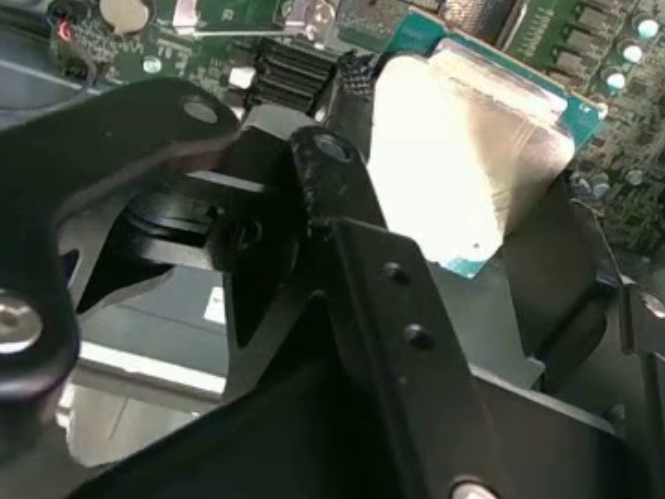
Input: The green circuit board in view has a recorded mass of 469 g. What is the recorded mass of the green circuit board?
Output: 469 g
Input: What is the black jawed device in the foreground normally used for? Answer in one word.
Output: Gripping
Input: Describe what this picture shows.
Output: A black mechanical gripper reaches over a green circuit board, next to a shiny metal-topped processor with a teal edge.
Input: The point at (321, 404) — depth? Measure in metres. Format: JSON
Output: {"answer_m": 0.077}
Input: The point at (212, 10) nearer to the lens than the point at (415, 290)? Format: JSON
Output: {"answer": false}
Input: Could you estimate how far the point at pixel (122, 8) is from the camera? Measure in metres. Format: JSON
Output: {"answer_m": 0.305}
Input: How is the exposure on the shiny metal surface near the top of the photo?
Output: It is overexposed, with a bright glare washing out much of the metal.
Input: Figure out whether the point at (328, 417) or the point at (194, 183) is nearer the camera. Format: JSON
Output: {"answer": "point at (328, 417)"}
